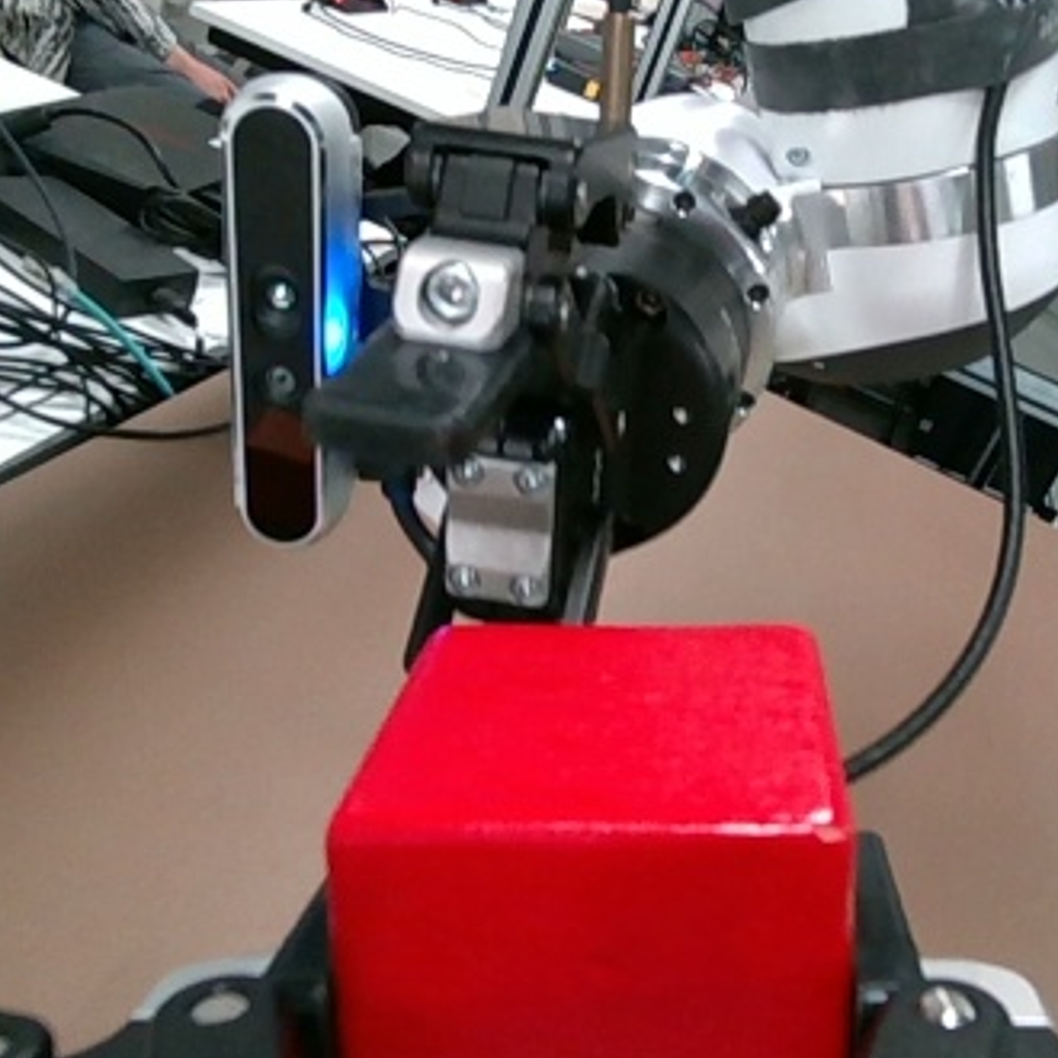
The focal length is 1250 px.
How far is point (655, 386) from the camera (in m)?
0.321
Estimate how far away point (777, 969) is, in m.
0.117
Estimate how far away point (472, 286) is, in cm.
26.8
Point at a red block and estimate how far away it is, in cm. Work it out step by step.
Position in the image: (594, 831)
Opposite edges: (331, 904), (851, 904)
Size in pixels = 851 − 331 = 520 px
Real size ≈ 4.9 cm
Distance from the camera = focal length × real size / size in pixels = 1250 × 4.9 / 520 = 11.8 cm
